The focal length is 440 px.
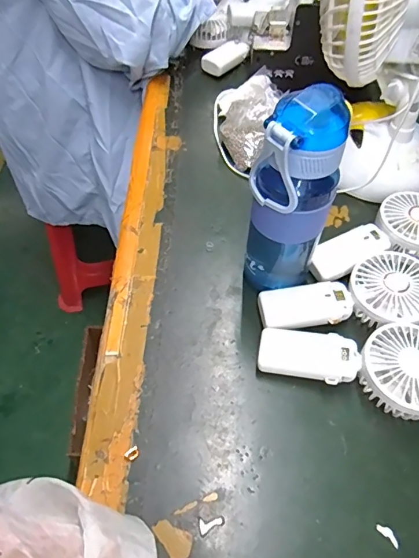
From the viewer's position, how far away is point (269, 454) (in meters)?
0.395

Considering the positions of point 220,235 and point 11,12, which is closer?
point 220,235

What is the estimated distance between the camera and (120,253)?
525 mm

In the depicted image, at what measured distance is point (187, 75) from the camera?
77.5 cm

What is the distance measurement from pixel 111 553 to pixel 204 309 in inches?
10.38

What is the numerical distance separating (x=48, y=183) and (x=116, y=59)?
1.046 ft

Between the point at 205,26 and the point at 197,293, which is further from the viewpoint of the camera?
the point at 205,26

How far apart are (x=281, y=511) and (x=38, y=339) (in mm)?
1008

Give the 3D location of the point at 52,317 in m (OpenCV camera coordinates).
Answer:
(-0.451, 0.112, 1.255)

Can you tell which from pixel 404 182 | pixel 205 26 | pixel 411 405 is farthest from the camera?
pixel 205 26

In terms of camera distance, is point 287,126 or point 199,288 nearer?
point 287,126

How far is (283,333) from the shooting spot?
44.2 cm

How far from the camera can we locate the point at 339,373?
0.414 meters

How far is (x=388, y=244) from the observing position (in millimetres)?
502

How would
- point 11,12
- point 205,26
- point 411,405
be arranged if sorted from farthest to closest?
point 205,26 → point 11,12 → point 411,405

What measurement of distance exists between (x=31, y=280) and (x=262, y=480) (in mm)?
1161

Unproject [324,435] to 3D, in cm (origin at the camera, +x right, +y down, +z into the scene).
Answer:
(10.7, 14.6, 40.7)

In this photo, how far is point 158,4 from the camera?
0.659m

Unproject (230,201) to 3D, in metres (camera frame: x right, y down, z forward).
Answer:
(0.027, -0.103, 0.579)

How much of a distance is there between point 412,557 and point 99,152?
2.441 ft

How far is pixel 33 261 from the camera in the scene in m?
1.418

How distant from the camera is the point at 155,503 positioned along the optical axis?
1.210ft

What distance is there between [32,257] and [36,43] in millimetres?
847
